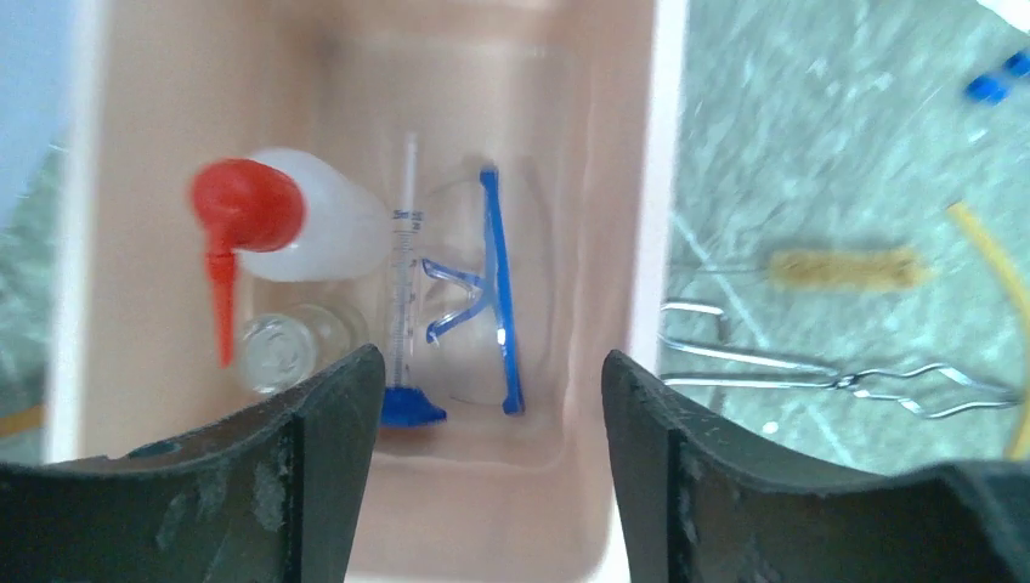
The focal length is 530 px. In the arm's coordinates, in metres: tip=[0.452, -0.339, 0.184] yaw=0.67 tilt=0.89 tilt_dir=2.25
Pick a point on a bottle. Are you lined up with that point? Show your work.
Bottle: pixel (288, 215)
Going straight down, the gripper lands at: (507, 323)
Offset right in the picture ≈ -0.085 m
Offset up in the picture ≈ 0.048 m
Picture right, in the arm's axes = (cos(yaw), sin(yaw)) = (cos(0.67), sin(0.67)) = (0.784, 0.621)
Picture up, in the arm's axes = (-sin(yaw), cos(yaw)) = (-0.621, 0.784)
Move = offset right × picture right + offset up × picture up = -0.085 × (0.784, 0.621) + 0.048 × (-0.621, 0.784) = (-0.096, -0.015) m
Target = tip + move = (0.452, -0.339) + (-0.096, -0.015) = (0.356, -0.354) m
Distance to move = √((-0.096)² + (-0.015)²) = 0.097 m
Lined up (within 0.02 m)? 0.097 ≥ 0.02, so no
